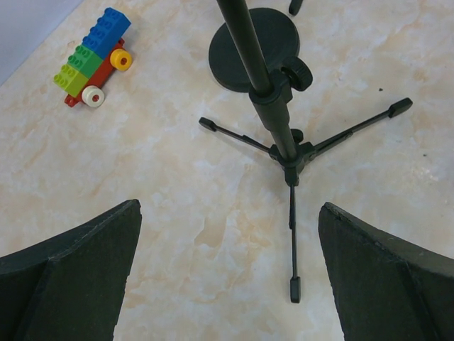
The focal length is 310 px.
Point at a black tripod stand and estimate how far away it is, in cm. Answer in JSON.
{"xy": [293, 152], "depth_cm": 25.3}
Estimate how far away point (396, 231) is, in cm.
26.7
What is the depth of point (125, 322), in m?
0.33
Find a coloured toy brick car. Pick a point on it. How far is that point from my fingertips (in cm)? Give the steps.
Where the fingertips would meet: at (226, 210), depth ~ 14.9 cm
Coloured toy brick car: at (101, 56), depth ~ 41.0 cm
Ahead = object depth - fingertip depth = 41.0 - 14.9 = 26.1 cm
Right of the fingertips ~ -16.8 cm
Down from the fingertips ~ -17.3 cm
Straight-line distance = sqrt(ahead**2 + right**2 + down**2) = sqrt(26.1**2 + (-16.8)**2 + (-17.3)**2) = 35.5 cm
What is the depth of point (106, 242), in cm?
11.0
